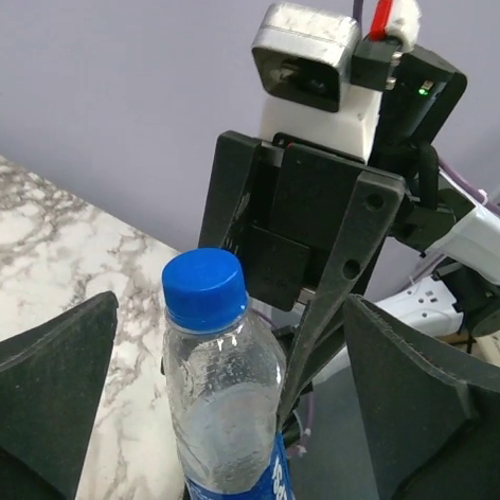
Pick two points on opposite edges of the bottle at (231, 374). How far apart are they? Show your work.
Real size ≈ 4.8 cm
Endpoints: (166, 378), (284, 372)
Apparent size = √((284 - 166)² + (378 - 372)²) = 118 px
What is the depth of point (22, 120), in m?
0.675
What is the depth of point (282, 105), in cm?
20.6
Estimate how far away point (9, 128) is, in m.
0.684
